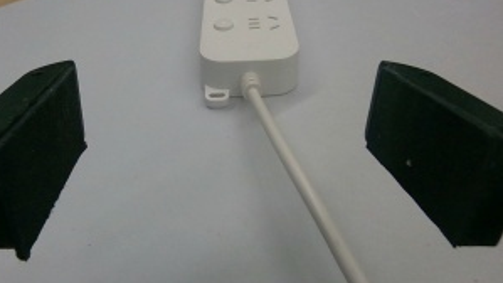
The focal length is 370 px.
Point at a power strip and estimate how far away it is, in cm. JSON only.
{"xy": [248, 37], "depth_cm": 25.9}
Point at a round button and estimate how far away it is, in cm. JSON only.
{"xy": [222, 24], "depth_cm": 27.3}
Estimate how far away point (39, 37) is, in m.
0.351
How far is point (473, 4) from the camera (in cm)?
31.8
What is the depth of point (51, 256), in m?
0.183
